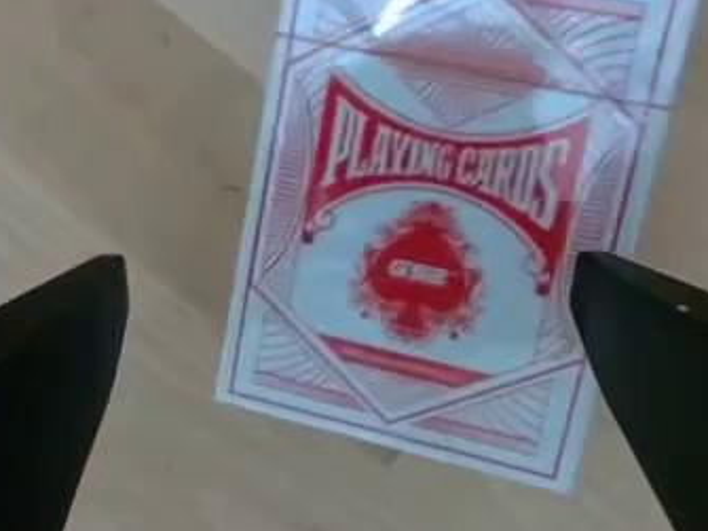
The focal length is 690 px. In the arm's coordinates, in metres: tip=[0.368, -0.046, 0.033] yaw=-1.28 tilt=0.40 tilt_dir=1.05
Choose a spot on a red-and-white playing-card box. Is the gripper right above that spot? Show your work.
Red-and-white playing-card box: at (449, 191)
Where the gripper would land: (358, 267)
Gap right in the image: about 0.015 m
Gap up in the image: about 0.014 m
Image right, in the arm's axes = (cos(yaw), sin(yaw)) = (cos(-1.28), sin(-1.28)) = (0.287, -0.958)
Image up, in the arm's axes = (-sin(yaw), cos(yaw)) = (0.958, 0.287)
Move = gap right * image right + gap up * image up = 0.015 * (0.287, -0.958) + 0.014 * (0.958, 0.287) = (0.018, -0.010) m
New position = tip + move = (0.368, -0.046) + (0.018, -0.010) = (0.386, -0.056) m
Length of the move = sqrt(0.018^2 + (-0.010)^2) = 0.021 m
Lined up (within 0.02 m)? 0.021 >= 0.02, so no
